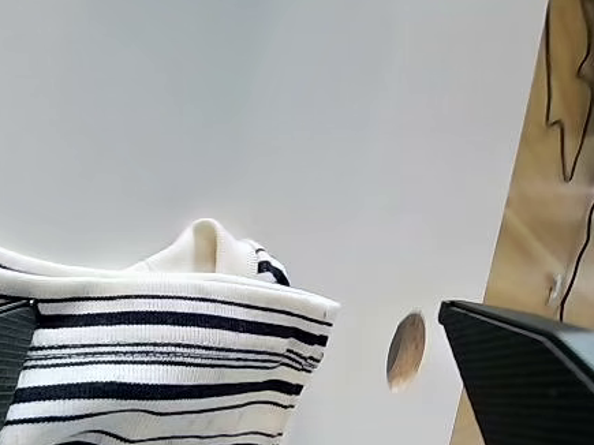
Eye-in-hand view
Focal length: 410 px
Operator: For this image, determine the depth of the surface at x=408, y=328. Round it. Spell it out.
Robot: twenty-four centimetres
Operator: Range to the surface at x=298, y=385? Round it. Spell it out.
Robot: fourteen centimetres
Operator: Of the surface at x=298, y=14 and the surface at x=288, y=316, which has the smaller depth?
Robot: the surface at x=288, y=316
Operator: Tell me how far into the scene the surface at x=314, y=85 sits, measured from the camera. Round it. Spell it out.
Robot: sixteen centimetres
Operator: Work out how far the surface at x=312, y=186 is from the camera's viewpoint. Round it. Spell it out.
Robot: sixteen centimetres
